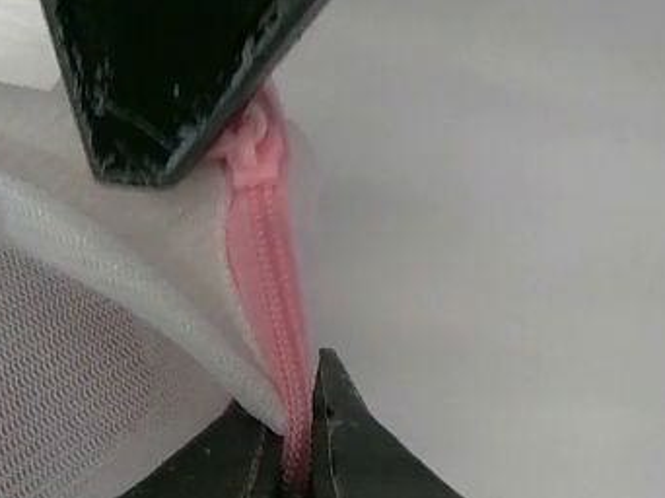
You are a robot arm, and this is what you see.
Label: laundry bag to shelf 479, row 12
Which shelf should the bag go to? Shelf 479
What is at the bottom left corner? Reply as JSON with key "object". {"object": "white mesh fabric"}
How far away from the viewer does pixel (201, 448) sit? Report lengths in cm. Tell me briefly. Estimated at 9.7 cm.
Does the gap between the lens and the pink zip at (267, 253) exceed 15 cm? No
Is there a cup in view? No, there is no cup in view.
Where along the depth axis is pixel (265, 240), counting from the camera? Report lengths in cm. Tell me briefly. About 10.6 cm from the camera.
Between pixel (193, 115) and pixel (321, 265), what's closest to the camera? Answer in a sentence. It looks like pixel (193, 115) is nearer.
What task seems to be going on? The gripper seems to be opening or closing the zip on a mesh bag.
